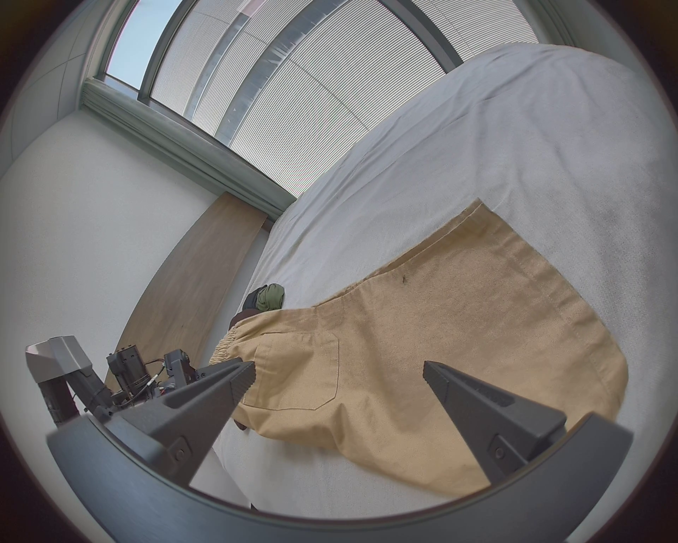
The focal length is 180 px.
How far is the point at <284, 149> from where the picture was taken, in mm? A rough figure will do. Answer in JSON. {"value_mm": 1081}
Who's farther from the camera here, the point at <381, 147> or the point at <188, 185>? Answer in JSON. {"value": "point at <188, 185>"}
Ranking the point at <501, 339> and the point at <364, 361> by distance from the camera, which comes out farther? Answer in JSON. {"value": "point at <364, 361>"}
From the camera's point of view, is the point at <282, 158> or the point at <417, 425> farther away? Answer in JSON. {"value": "point at <282, 158>"}
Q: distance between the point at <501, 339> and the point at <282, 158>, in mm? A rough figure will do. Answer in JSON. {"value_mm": 1421}
